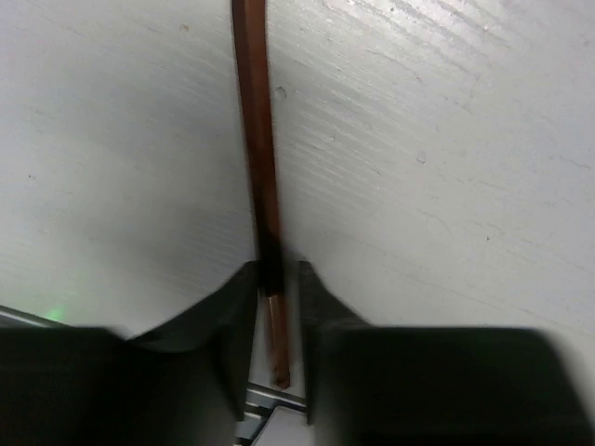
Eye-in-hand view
- The brown hex key at (256, 139) is how far from the camera?
- 12.5 cm
- Could you tell me how far apart the brown hex key at (256, 139) and the surface at (494, 321) really are?
- 13.2 cm
- camera distance: the surface at (28, 114) less than the surface at (386, 284)?
- yes
- Is the surface at (118, 32) set back farther from the camera than the surface at (494, 321)?
- no
- Identify whichever of the surface at (109, 290) and the surface at (569, 45) lies farther from the camera.
- the surface at (109, 290)
- what is distance of the surface at (362, 267) to the camera
- 15.0 cm
